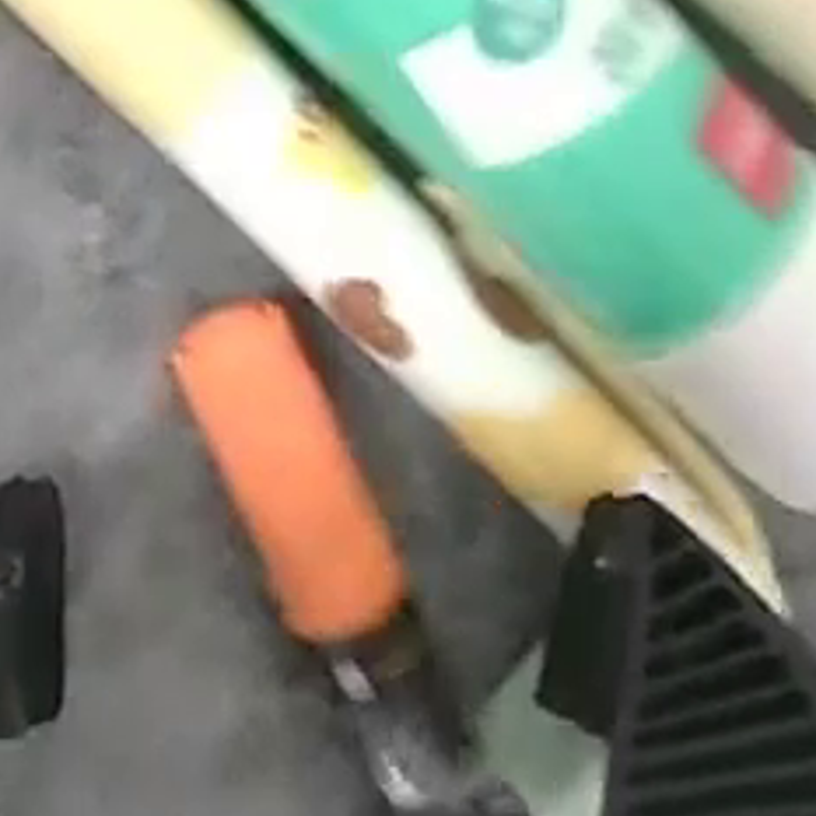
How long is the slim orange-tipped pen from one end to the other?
Roughly 2.9 centimetres

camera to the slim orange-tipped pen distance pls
Roughly 12.2 centimetres

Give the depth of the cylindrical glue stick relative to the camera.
Roughly 10.6 centimetres

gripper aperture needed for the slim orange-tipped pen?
Roughly 1.0 centimetres

